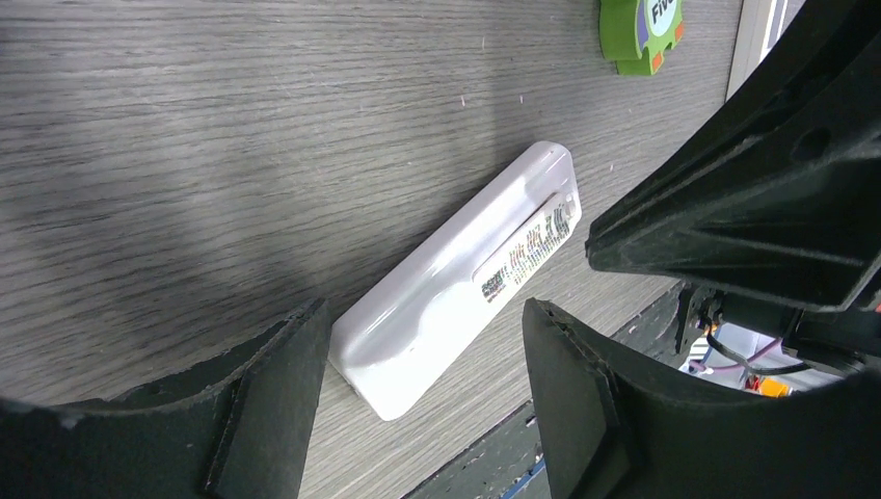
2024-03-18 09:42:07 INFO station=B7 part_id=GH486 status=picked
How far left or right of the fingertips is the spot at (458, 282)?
right by 1.0 centimeters
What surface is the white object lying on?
It is lying on a grey surface with a wood-grain look.
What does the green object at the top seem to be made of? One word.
Foam
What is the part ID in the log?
GH486
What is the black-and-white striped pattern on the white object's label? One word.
Barcode
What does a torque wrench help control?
How tightly a bolt is fastened
